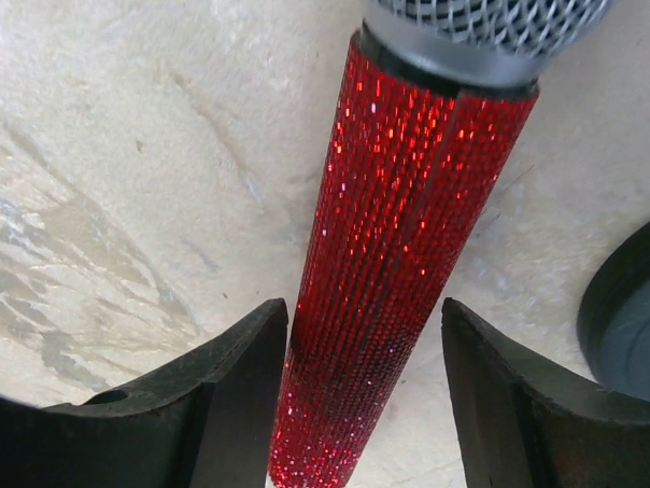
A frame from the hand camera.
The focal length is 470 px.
Tell me the distance from the viewpoint to the spot at (341, 352). In centimeters, please. Format: JSON
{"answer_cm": 12.7}
what depth is the spot at (283, 457) at
In centimeters, please. Format: JSON
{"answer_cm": 16.6}
Given the spot at (122, 351) and the spot at (328, 197), return the one closer to the camera. Format: JSON
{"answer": "spot at (328, 197)"}
